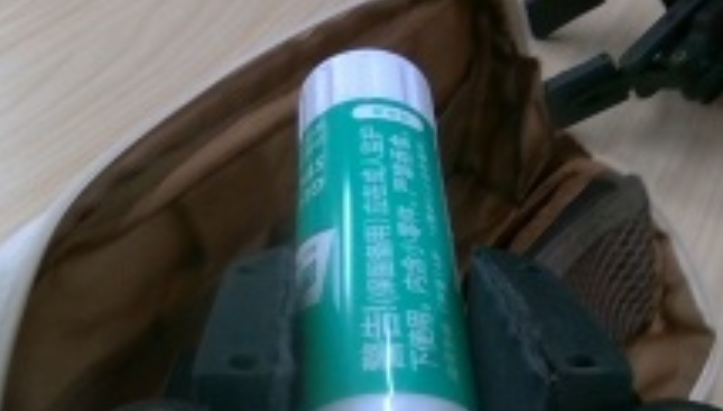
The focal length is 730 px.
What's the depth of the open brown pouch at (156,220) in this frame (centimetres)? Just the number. 15.1
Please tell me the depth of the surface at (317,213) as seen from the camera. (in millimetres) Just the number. 125
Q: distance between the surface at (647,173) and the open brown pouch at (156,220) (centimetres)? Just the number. 25.7
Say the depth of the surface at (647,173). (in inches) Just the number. 13.5
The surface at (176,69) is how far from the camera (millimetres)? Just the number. 355
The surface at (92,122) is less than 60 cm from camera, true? yep
